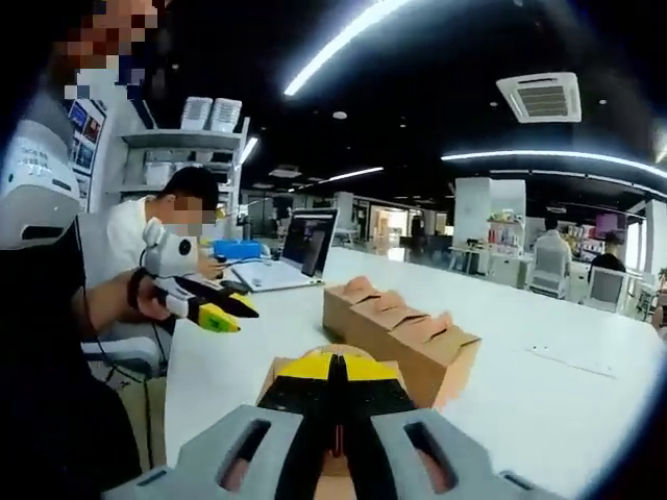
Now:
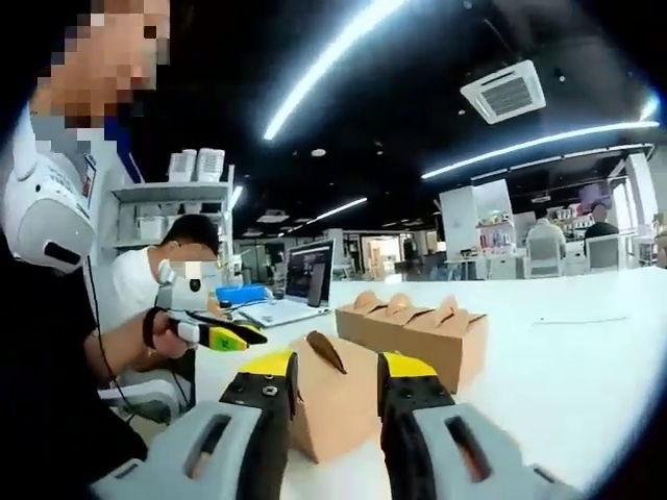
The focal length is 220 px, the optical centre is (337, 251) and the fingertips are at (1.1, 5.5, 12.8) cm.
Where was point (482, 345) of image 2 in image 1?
[468, 366]
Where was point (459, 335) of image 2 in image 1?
[445, 363]
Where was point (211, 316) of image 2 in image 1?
[201, 279]
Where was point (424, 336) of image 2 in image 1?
[409, 351]
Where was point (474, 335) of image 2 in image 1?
[462, 361]
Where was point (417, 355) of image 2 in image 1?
[391, 359]
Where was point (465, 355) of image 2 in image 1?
[446, 382]
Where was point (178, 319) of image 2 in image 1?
[166, 289]
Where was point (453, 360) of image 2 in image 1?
[433, 385]
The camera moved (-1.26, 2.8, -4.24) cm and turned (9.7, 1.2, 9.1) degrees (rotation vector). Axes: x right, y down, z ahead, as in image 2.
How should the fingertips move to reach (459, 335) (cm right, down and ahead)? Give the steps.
Same point in image 1: (445, 363)
Lens distortion: noticeable, but triangulation still works here
Corrected for the turn = (445, 363) rotated by (-9.7, -1.2, -9.1) degrees = (471, 392)
Parallax in y = 392 - 335 = 57 px
Pixels from centre = 392 - 251 = 141 px
Depth = (focal length * move down - pixels from centre * move ahead) / parallax = (220 * 2.8 - 141 * (-4.24)) / 57 = (616 - (-597.84)) / 57 = 1213.84 / 57 = 21.3 cm
Right of the camera ≈ 14.1 cm
Down from the camera ≈ 9.8 cm
From the fingertips = (right, down, depth) - fingertips = (14.1, 9.8, 21.3) - (1.1, 5.5, 12.8) = (13.0, 4.3, 8.5) cm
Would closing now pinch that exact spot? no
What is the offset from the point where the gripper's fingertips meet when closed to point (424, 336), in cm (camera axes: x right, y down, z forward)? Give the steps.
Same point in image 1: (409, 351)
Lens distortion: noticeable, but triangulation still works here
Corrected for the turn = (409, 351) rotated by (-9.7, -1.2, -9.1) degrees = (430, 385)
Parallax in y = 385 - 336 = 49 px
Pixels from centre = 385 - 251 = 134 px
Depth = (focal length * move down - pixels from centre * move ahead) / parallax = (220 * 2.8 - 134 * (-4.24)) / 49 = (616 - (-568.16)) / 49 = 1184.16 / 49 = 24.2 cm
Right of the camera ≈ 10.7 cm
Down from the camera ≈ 10.6 cm
From the fingertips = (right, down, depth) - fingertips = (10.7, 10.6, 24.2) - (1.1, 5.5, 12.8) = (9.6, 5.1, 11.4) cm
Would closing now pinch that exact spot? no
